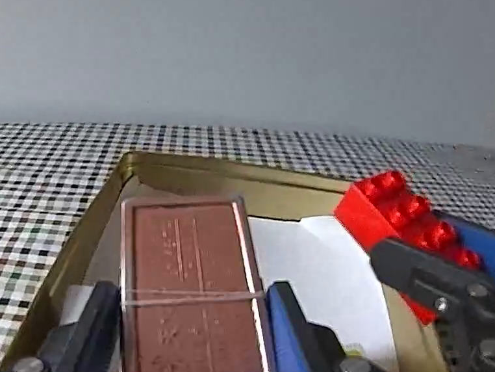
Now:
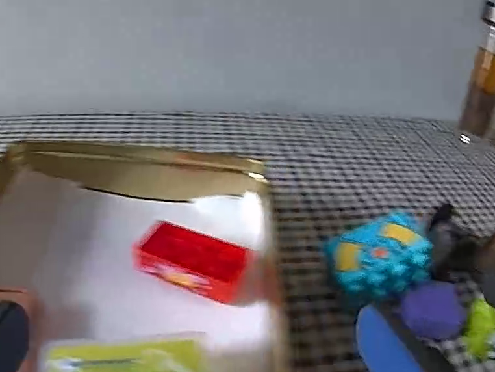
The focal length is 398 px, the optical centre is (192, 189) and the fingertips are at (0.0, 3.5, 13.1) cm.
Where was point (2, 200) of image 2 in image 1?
[113, 213]
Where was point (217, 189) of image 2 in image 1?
[325, 210]
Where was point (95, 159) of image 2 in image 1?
[203, 174]
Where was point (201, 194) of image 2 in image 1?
[309, 213]
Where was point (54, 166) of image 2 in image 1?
[160, 179]
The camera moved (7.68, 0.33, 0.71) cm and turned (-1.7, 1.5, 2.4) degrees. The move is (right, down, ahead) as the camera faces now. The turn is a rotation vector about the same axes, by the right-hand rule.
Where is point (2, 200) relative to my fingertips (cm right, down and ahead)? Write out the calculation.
Match in image 1: (113, 213)
Lens distortion: too large to triangulate
Depth by eye ≈ 27.1 cm
Right of the camera ≈ -14.1 cm
Down from the camera ≈ 0.8 cm
From the fingertips = (right, down, depth) - fingertips = (-14.1, 0.8, 27.1) - (0.0, 3.5, 13.1) = (-14.1, -2.7, 14.0) cm
If I closed now, would that point be between the fingertips? no
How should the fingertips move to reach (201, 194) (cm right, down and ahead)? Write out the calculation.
Match in image 1: (309, 213)
Lens distortion: small
With the camera's turn undone = (309, 213) rotated by (1.7, -1.5, -2.4) degrees = (298, 196)
Parallax in x = 298 - 201 = 97 px
Pixels from centre = 298 - 192 = 106 px
Depth = (focal length × move right - pixels from centre × move ahead) / parallax = (398 × 7.68 - 106 × 0.71) / 97 = (3056.64 - 75.26) / 97 = 2981.38 / 97 = 30.7 cm
Right of the camera = (x - centre x) × depth / focal length = (201 - 192) × 30.7 / 398 = 0.7 cm
Down from the camera = (y - centre y) × depth / focal length = (194 - 189) × 30.7 / 398 = 0.4 cm
From the fingertips = (right, down, depth) - fingertips = (0.7, 0.4, 30.7) - (0.0, 3.5, 13.1) = (0.7, -3.1, 17.6) cm
If I closed now, would that point be between the fingertips? no
